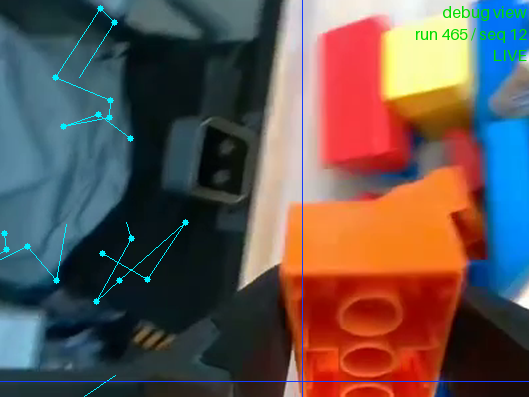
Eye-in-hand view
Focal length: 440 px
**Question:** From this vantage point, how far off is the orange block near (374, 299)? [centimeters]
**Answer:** 7.9 centimetres

